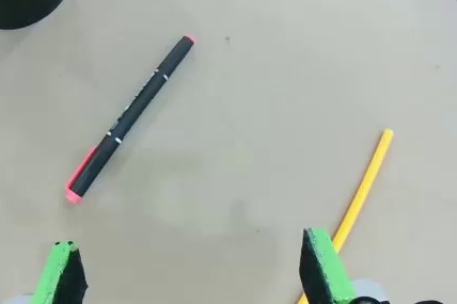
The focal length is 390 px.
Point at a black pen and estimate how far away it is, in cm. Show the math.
Pixel: (97, 157)
Edges: (67, 199), (186, 36)
Apparent size = sqrt((186 - 67)^2 + (199 - 36)^2) = 202 px
Physical size: about 13.0 cm
Distance = focal length * physical size / apparent size = 390 * 13.0 / 202 = 25.1 cm
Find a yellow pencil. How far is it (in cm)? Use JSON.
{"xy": [357, 205], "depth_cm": 25.7}
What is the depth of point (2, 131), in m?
0.235
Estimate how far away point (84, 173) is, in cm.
23.4
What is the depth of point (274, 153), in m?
0.258
